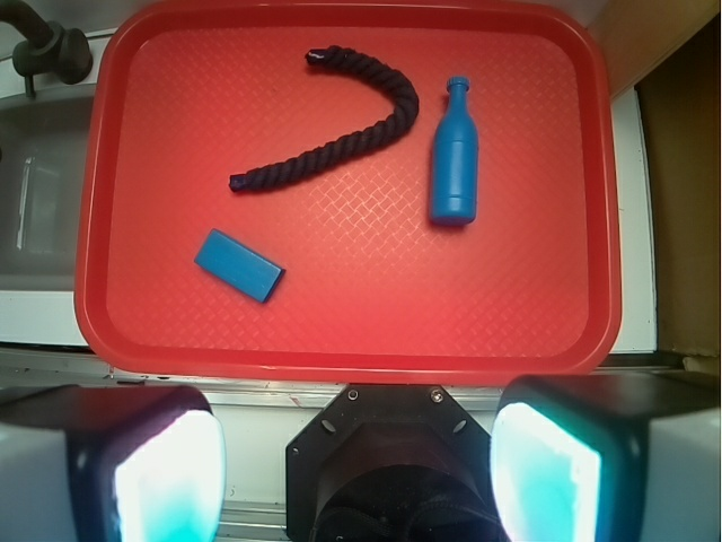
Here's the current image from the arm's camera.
> open gripper how much for the blue bottle-shaped toy, in metres? Round it.
approximately 0.03 m
> How far should the jaws open to grab the blue block, in metres? Round it.
approximately 0.03 m
> What's the range from the camera to the blue bottle-shaped toy, in metres? Round it.
approximately 0.27 m
> Between the two, the blue block and the blue bottle-shaped toy, which is the larger?
the blue bottle-shaped toy
> At what distance from the camera does the blue block appear, in metres? Round it.
approximately 0.28 m
